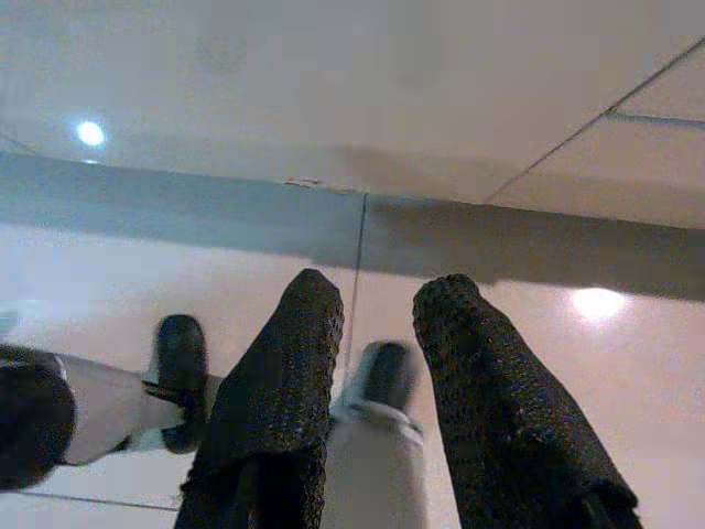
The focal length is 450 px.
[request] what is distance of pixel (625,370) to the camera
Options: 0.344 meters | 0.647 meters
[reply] 0.647 meters
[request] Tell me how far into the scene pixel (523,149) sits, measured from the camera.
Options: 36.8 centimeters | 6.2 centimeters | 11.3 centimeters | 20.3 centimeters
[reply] 36.8 centimeters
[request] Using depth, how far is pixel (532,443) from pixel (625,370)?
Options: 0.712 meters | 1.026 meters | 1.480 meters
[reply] 0.712 meters
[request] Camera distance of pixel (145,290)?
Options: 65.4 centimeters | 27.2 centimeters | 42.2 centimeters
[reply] 65.4 centimeters
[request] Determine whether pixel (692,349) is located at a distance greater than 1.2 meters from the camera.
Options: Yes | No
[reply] No
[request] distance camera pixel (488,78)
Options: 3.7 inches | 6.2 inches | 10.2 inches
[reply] 10.2 inches
